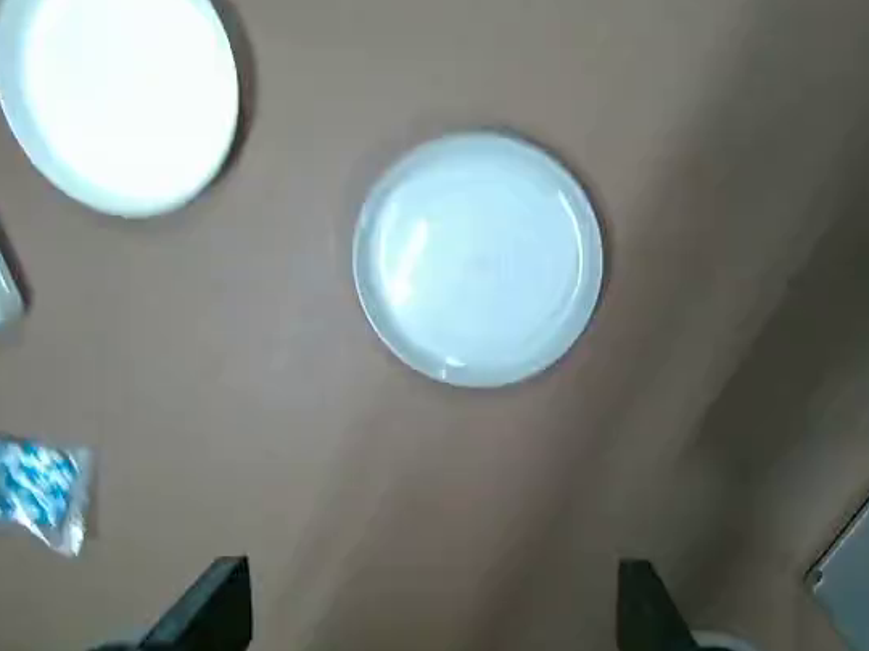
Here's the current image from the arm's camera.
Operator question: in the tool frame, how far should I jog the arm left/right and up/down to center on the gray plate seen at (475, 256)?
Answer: right: 0.2 inches, up: 3.6 inches
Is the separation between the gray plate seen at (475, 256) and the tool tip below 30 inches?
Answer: yes
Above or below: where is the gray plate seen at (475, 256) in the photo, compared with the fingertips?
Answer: above
